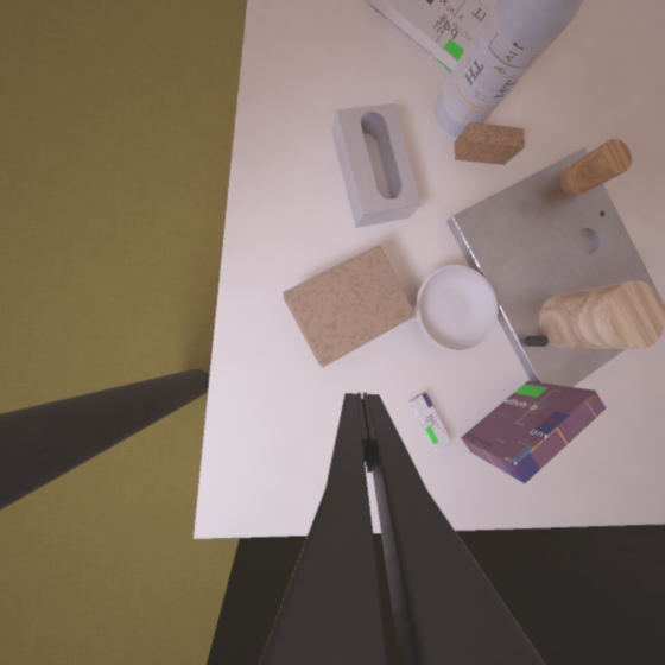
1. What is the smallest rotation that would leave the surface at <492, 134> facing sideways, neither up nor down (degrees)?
about 90°
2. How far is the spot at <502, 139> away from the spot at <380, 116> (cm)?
about 11cm
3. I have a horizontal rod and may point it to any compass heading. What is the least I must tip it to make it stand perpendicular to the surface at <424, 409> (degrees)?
about 89°
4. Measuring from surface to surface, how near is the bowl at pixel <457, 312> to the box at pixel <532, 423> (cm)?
about 6cm
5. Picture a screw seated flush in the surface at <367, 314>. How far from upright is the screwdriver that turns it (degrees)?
about 0°
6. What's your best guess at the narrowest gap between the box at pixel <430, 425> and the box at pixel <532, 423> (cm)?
about 1cm
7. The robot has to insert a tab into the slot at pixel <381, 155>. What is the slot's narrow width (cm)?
about 2cm
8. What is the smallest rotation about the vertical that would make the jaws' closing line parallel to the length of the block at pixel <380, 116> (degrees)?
about 74°
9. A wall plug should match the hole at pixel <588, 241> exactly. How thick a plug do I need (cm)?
about 3cm
